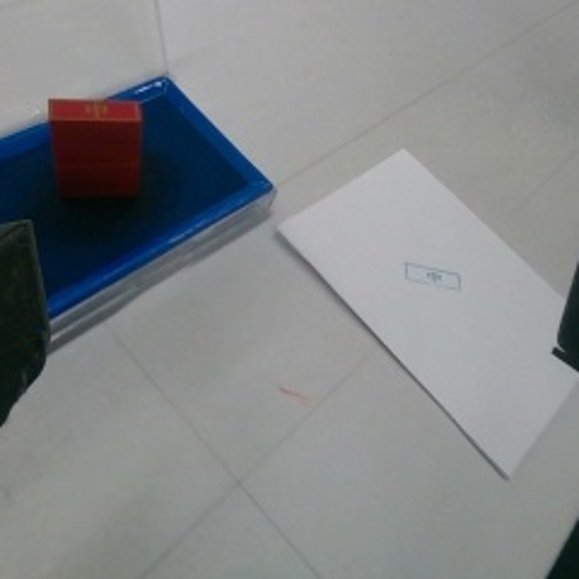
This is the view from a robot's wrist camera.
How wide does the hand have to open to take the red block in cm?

Roughly 3.2 centimetres.

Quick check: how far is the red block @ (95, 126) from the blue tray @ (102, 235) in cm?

I get 4.3 centimetres.

